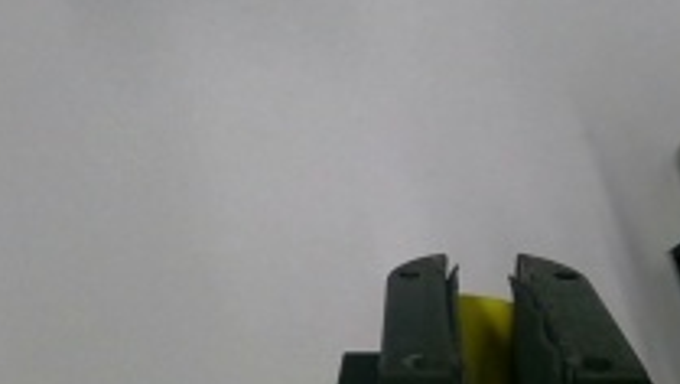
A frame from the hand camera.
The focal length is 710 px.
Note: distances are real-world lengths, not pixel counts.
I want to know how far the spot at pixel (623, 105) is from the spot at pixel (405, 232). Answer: 2.5 inches.
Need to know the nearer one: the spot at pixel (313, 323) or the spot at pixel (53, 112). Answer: The spot at pixel (313, 323).
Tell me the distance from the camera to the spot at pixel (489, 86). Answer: 7.0 inches.
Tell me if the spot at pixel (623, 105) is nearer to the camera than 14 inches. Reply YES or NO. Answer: YES.
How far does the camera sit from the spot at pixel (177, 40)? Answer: 7.6 inches.
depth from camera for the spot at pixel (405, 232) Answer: 6.6 inches.
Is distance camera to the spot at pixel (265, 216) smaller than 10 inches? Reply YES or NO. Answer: YES.
